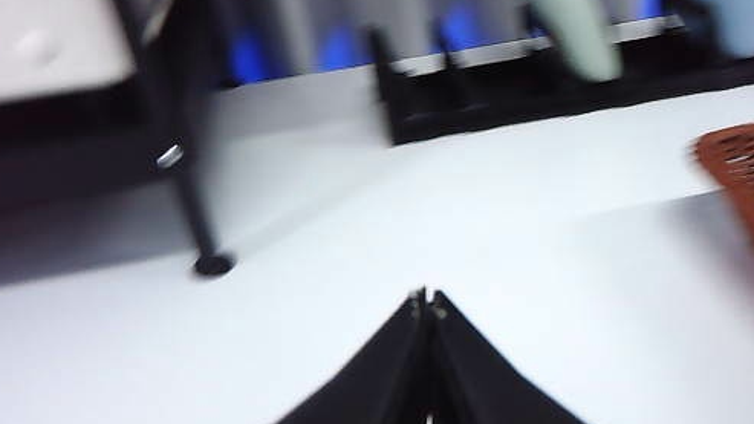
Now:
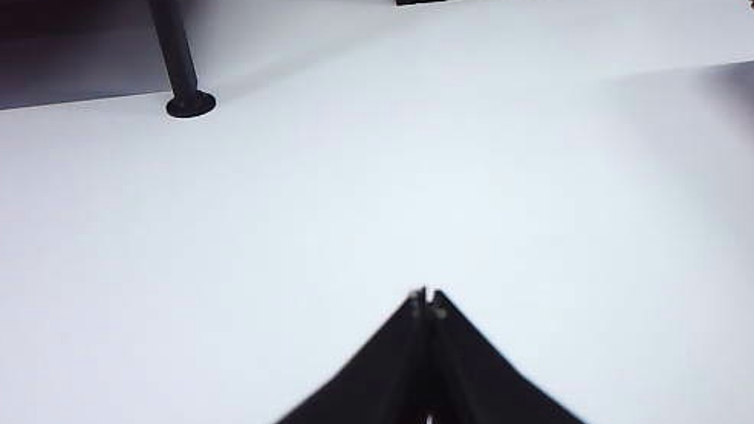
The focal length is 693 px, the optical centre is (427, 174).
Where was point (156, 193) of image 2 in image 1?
[186, 362]
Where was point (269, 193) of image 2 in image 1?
[285, 356]
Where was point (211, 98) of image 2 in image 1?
[230, 259]
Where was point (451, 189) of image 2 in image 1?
hidden
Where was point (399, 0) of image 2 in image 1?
[393, 141]
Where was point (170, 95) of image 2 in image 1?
[193, 258]
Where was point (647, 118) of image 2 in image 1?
[615, 258]
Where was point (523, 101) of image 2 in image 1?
[506, 245]
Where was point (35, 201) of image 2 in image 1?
[82, 376]
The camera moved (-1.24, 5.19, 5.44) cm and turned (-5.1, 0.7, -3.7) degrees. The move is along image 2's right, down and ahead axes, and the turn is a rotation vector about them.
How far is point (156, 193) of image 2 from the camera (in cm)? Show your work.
In image 1: (186, 362)
Lens distortion: small
Corrected for the turn = (186, 362) rotated by (5.1, -0.7, 3.7) degrees = (172, 282)
Parallax in y = 282 - 193 = 89 px
Pixels from centre = 282 - 174 = 108 px
Depth = (focal length · move down - pixels from centre · move ahead) / parallax = (693 · 5.19 - 108 · 5.44) / 89 = (3596.67 - 587.52) / 89 = 3009.15 / 89 = 33.8 cm
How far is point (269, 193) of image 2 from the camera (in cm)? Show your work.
In image 1: (285, 356)
Lens distortion: small
Corrected for the turn = (285, 356) rotated by (5.1, -0.7, 3.7) degrees = (270, 282)
Parallax in y = 282 - 193 = 89 px
Pixels from centre = 282 - 174 = 108 px
Depth = (focal length · move down - pixels from centre · move ahead) / parallax = (693 · 5.19 - 108 · 5.44) / 89 = (3596.67 - 587.52) / 89 = 3009.15 / 89 = 33.8 cm
